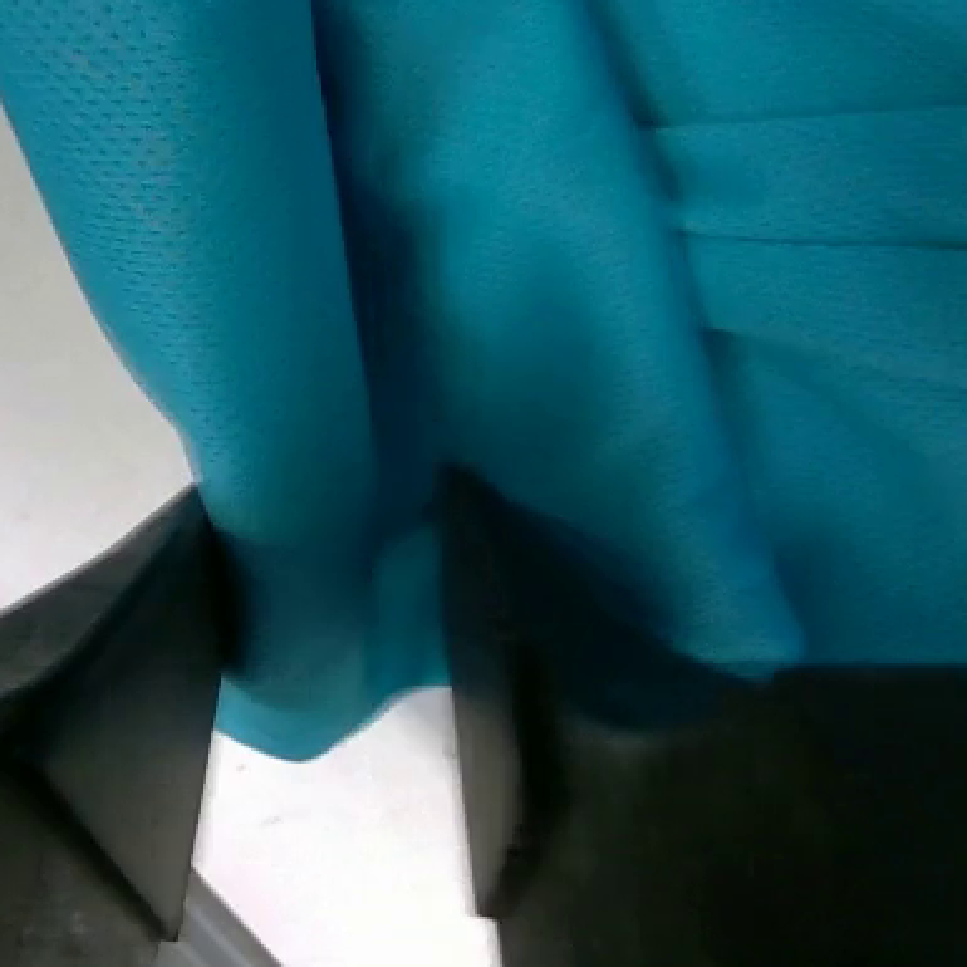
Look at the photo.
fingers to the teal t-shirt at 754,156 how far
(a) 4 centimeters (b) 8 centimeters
(b) 8 centimeters
